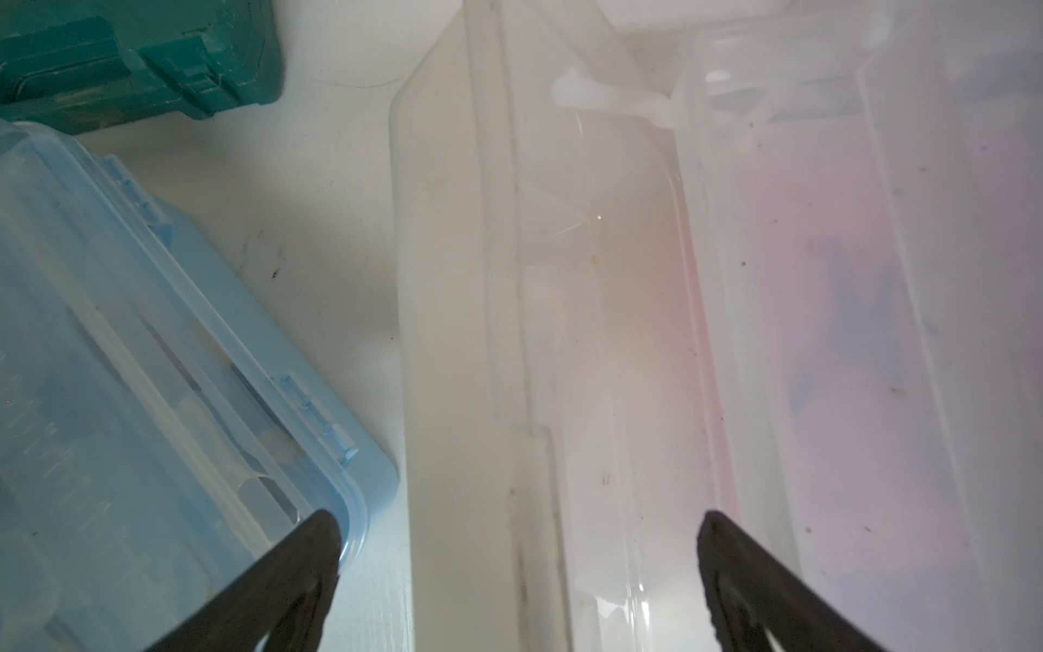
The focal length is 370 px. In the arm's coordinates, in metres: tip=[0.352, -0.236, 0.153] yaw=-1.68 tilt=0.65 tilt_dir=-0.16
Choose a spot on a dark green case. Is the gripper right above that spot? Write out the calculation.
Dark green case: at (142, 50)
Going straight down, the gripper lands at: (512, 450)
Gap right in the picture ~ -0.217 m
Gap up in the picture ~ 0.217 m
Picture right, in the arm's axes = (cos(yaw), sin(yaw)) = (cos(-1.68), sin(-1.68)) = (-0.109, -0.994)
Picture up, in the arm's axes = (-sin(yaw), cos(yaw)) = (0.994, -0.109)
Move = gap right * picture right + gap up * picture up = -0.217 * (-0.109, -0.994) + 0.217 * (0.994, -0.109) = (0.239, 0.192) m
Goal = tip + move = (0.352, -0.236) + (0.239, 0.192) = (0.591, -0.044) m
Distance to move = sqrt(0.239**2 + 0.192**2) = 0.307 m
Lined up (within 0.02 m)? 0.307 >= 0.02, so no
